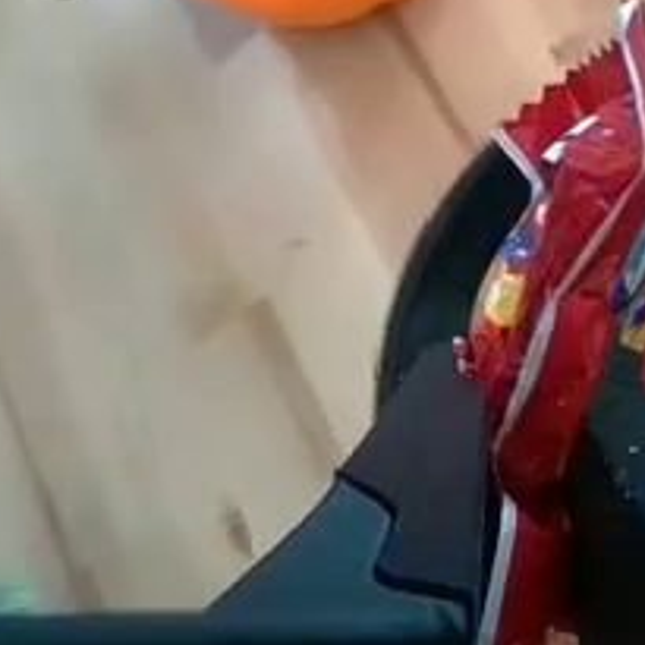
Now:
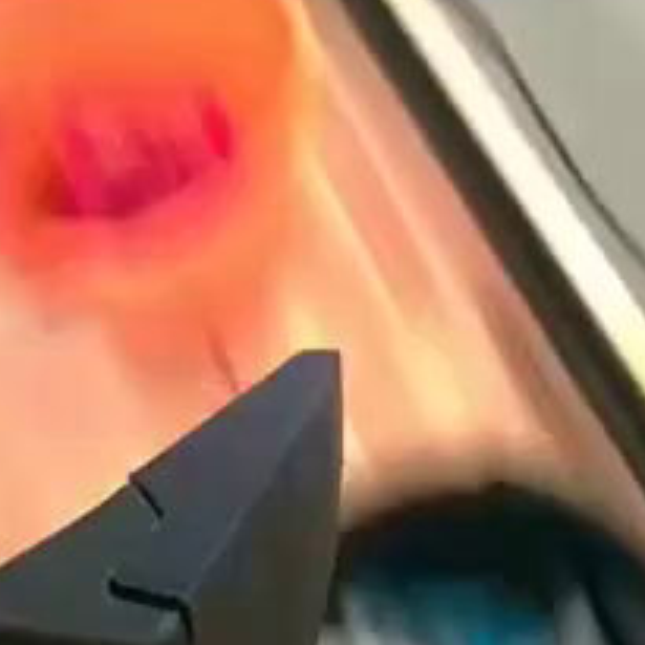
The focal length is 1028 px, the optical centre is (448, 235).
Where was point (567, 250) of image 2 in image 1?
out of view
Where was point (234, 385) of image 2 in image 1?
[431, 77]
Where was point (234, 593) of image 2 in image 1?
on the gripper
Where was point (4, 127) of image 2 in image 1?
out of view
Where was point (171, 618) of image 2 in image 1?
on the gripper
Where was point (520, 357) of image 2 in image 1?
out of view
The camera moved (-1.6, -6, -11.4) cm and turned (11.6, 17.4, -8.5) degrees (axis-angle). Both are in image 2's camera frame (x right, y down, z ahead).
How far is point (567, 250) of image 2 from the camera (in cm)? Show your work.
Match in image 1: out of view, so can't triangulate
Estimated depth ≈ 47.7 cm
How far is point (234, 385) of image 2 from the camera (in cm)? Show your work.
Match in image 1: (431, 77)
Lens distortion: small
With the camera's turn undone = (431, 77) rotated by (-11.6, -17.4, 8.5) degrees = (119, 260)
Shift in y = 260 − 385 = -125 px
Pixels from centre = 260 − 235 = 25 px
Depth = (focal length × move down − pixels from centre × move ahead) / shift = (1028 × (-6) − 25 × (-11.4)) / (-125) = (-6168 − (-285)) / (-125) = -5883 / (-125) = 47.1 cm
